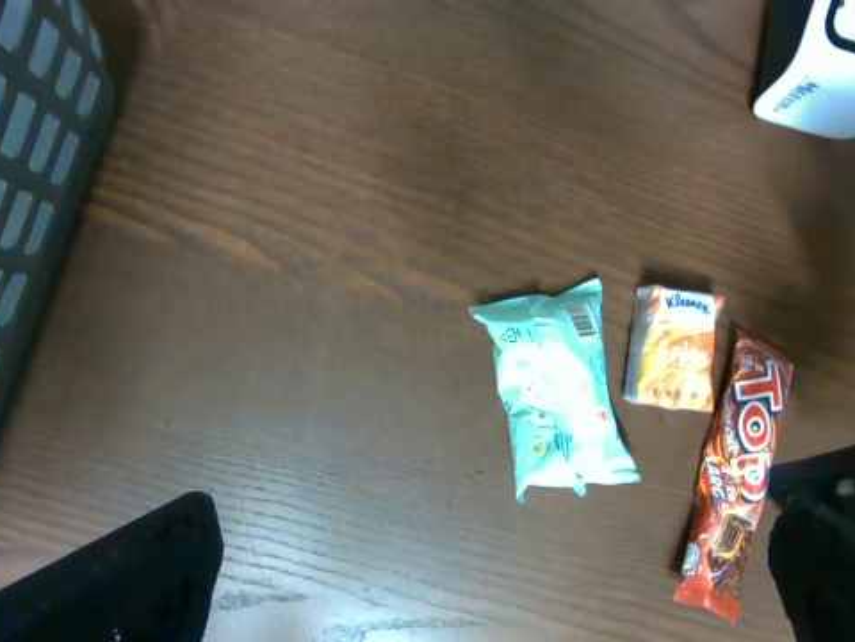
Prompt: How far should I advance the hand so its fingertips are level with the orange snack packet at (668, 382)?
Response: 0.226 meters

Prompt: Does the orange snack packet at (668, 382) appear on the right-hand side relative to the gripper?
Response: yes

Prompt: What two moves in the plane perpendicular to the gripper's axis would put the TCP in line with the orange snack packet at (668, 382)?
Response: 0.106 meters right, 0.113 meters down

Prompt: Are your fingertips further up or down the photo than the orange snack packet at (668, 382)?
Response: down

